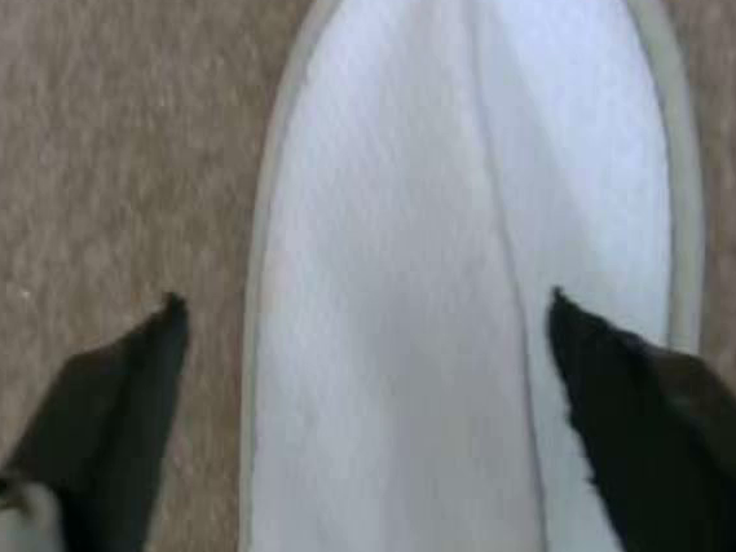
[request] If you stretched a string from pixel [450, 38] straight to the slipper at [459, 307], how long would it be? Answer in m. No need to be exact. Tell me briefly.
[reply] Looks like 0.05 meters.
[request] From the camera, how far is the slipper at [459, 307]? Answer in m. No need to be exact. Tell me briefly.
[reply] 0.14 meters, roughly.
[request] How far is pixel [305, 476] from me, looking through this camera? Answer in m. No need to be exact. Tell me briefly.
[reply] Around 0.15 meters.
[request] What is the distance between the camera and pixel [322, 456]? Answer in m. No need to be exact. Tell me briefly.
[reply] It's 0.15 meters away.
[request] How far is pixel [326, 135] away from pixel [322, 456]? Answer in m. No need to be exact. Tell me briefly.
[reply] It comes to 0.06 meters.
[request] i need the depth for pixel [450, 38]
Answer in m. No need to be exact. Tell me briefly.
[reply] Somewhere near 0.15 meters.
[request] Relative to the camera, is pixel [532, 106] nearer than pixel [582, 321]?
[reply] no
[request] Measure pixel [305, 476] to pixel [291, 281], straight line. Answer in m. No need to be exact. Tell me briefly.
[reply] The distance is about 0.04 meters.
